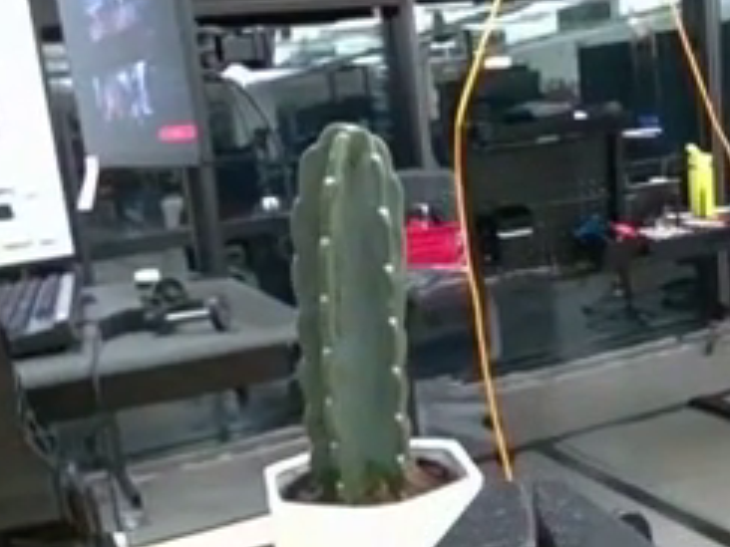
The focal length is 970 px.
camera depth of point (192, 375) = 1072 mm.
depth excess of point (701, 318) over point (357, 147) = 4371 mm.
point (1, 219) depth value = 3352 mm.
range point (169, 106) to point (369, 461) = 658 mm.
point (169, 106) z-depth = 1133 mm.
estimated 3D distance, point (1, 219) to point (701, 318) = 3356 mm.
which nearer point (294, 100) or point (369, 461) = Point (369, 461).
